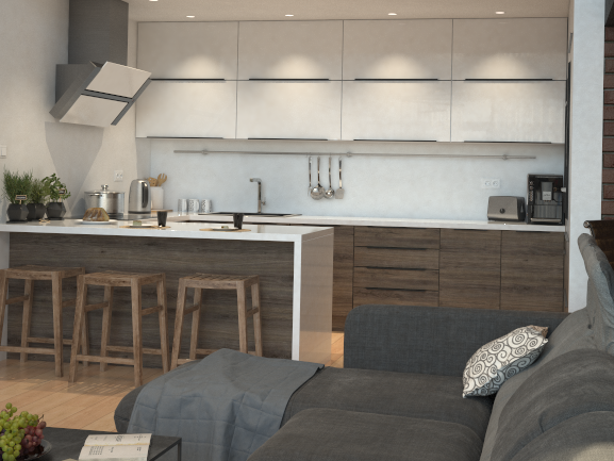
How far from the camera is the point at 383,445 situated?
280 centimetres

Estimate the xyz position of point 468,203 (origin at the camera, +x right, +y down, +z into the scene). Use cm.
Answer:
(129, -21, 745)

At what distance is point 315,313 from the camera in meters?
5.70

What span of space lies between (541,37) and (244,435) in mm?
4614

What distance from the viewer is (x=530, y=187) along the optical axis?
6.85m

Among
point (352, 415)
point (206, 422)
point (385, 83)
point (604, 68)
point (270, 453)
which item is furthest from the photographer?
point (385, 83)

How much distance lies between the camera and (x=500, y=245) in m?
6.82

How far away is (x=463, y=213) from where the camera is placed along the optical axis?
746 cm

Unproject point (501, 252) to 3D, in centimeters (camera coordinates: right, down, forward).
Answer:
(142, 16, 683)

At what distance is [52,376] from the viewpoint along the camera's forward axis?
18.3ft

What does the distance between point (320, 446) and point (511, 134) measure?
15.4ft

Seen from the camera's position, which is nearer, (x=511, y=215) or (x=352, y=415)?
(x=352, y=415)

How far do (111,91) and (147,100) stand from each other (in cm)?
101

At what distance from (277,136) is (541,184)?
2101mm

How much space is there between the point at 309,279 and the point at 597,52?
2.06 m

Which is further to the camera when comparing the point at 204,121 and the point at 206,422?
the point at 204,121

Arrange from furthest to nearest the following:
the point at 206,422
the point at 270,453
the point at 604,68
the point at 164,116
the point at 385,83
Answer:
the point at 164,116 → the point at 385,83 → the point at 604,68 → the point at 206,422 → the point at 270,453

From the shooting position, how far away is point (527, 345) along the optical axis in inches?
134

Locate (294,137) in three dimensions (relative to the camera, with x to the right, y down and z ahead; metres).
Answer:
(-0.10, -0.73, 7.45)

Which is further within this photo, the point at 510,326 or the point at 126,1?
the point at 126,1

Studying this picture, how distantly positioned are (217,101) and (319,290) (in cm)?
242

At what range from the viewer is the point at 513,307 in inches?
269

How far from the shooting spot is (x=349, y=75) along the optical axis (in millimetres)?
7306
